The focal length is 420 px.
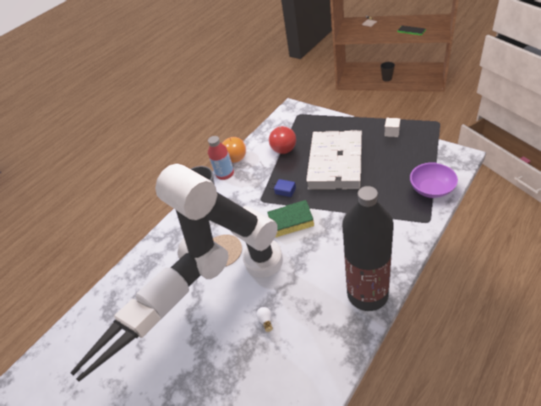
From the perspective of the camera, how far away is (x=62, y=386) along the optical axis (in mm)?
877

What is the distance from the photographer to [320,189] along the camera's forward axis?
3.696ft

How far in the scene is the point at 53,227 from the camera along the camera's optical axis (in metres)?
2.286

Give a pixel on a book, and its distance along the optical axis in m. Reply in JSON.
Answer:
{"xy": [335, 161], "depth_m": 1.144}

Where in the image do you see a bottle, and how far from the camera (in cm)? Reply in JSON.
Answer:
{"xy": [220, 159], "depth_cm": 115.8}

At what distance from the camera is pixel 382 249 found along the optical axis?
72.2 cm

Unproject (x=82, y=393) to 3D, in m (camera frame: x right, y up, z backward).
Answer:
(-0.382, -0.387, -0.858)

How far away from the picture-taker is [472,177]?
107.6 cm

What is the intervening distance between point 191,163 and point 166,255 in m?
1.451

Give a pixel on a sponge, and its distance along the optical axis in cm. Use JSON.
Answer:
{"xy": [292, 217], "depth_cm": 103.8}

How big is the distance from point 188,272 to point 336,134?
637mm

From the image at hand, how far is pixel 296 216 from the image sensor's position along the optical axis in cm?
103.9

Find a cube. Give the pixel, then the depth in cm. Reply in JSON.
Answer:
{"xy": [392, 127], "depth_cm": 119.3}

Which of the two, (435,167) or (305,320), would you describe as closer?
(305,320)

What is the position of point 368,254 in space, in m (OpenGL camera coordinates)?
(0.167, -0.088, -0.725)

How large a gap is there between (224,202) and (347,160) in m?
0.488

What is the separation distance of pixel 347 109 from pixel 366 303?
74.15 inches

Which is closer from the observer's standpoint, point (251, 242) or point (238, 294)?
point (251, 242)

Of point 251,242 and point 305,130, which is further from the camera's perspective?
point 305,130

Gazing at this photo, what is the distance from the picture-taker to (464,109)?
2.371m

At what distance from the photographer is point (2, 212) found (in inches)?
96.24
